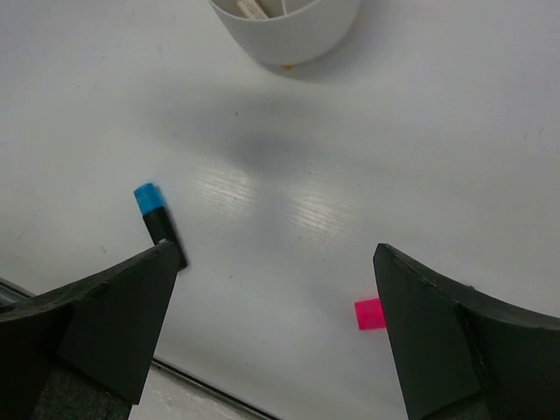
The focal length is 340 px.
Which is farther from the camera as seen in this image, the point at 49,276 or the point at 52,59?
the point at 52,59

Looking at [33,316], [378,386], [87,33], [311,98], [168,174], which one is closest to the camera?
[33,316]

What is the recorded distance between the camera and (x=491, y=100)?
0.323m

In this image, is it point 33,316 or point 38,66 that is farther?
point 38,66

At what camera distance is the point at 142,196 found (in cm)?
38.3

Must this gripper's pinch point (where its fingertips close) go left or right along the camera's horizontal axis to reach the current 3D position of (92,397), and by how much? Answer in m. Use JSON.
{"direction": "left", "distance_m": 0.044}

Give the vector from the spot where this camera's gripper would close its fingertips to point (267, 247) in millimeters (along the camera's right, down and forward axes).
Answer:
(-15, 22, 206)

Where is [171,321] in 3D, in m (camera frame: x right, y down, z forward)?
(-0.125, 0.123, 0.369)

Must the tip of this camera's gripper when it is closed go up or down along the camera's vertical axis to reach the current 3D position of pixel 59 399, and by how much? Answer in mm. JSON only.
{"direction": "down", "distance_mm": 24}

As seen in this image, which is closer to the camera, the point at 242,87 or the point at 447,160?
the point at 447,160

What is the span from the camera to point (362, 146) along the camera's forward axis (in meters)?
0.346

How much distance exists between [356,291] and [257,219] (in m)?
0.124

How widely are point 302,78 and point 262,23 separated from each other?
92 millimetres

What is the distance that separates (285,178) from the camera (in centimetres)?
36.1

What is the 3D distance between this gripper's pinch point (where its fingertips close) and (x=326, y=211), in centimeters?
20.2

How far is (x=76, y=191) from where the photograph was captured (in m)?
0.425

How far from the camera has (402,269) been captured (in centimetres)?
11.2

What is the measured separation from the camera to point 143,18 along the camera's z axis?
43.8 centimetres

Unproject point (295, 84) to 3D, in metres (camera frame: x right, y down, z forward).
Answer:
(0.008, -0.134, 0.374)

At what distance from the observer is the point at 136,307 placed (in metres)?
0.110

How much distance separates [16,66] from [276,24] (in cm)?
42.2

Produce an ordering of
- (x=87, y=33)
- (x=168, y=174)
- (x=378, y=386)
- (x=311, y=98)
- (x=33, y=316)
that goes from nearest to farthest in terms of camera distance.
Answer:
(x=33, y=316) → (x=378, y=386) → (x=311, y=98) → (x=168, y=174) → (x=87, y=33)

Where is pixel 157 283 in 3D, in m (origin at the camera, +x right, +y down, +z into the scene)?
(-0.048, 0.028, 0.127)

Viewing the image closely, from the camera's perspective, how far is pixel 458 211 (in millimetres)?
316

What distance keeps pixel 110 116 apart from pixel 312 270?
0.316 m

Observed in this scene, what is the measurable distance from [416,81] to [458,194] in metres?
0.121

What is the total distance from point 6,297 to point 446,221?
20.28 inches
